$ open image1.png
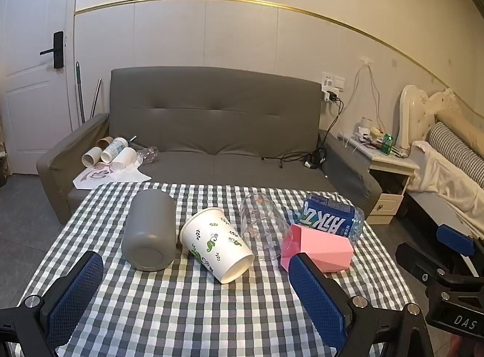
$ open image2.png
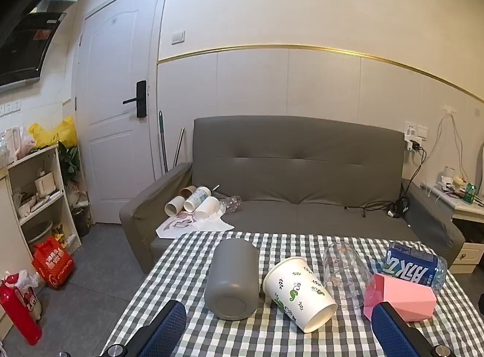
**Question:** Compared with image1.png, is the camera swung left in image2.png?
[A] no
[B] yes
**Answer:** B

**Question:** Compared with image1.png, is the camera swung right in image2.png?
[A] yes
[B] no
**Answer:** B

